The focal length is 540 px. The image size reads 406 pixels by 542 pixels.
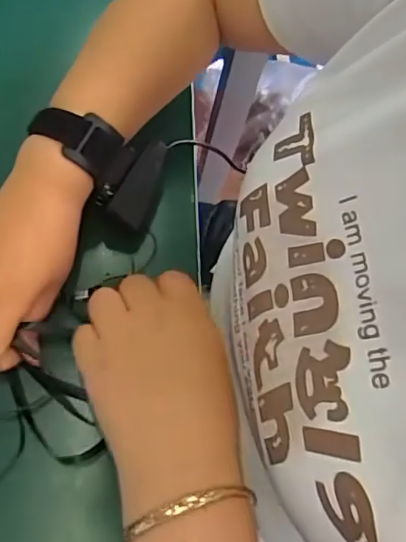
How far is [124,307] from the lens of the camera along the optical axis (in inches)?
12.15

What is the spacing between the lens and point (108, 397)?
0.280m

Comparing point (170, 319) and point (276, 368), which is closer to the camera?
point (276, 368)

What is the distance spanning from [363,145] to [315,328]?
8.7cm

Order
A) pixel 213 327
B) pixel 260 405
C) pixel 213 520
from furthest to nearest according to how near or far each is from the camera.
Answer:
1. pixel 213 327
2. pixel 260 405
3. pixel 213 520

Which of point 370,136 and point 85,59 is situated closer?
point 370,136

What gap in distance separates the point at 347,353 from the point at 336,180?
0.079m

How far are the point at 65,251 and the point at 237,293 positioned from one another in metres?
0.108

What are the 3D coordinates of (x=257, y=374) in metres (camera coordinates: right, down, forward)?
(0.024, 0.048, 0.277)

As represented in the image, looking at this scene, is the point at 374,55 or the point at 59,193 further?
the point at 59,193

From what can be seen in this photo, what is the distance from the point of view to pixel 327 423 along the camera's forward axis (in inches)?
9.50

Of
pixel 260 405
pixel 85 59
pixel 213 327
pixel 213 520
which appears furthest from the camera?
pixel 85 59

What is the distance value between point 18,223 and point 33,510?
16.4 cm

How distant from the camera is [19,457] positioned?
332 millimetres

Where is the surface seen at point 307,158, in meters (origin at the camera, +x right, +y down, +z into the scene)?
(0.052, -0.057, 0.274)

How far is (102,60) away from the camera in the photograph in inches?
13.91

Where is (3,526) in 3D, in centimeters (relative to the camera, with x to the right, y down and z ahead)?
(-11.5, 14.2, 32.1)

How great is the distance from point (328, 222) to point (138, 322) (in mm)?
112

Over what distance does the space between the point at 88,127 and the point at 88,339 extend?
0.132 metres

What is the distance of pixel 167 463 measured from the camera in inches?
10.52

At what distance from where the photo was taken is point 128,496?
258 mm

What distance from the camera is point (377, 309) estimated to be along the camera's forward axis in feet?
0.806

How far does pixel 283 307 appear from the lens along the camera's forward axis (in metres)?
0.270
